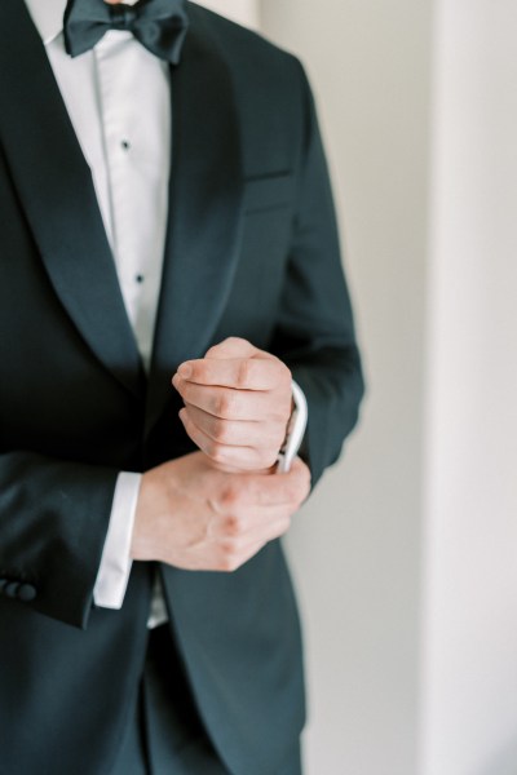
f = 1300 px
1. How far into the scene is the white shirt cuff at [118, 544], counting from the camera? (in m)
0.966 m
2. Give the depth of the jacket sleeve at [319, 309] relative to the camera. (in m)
1.162 m
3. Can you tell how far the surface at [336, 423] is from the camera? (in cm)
109.8 cm
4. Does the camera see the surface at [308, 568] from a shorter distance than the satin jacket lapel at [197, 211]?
nope
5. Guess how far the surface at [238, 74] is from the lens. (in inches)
43.4 in
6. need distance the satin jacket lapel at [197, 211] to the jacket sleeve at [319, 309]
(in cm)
19.5 cm
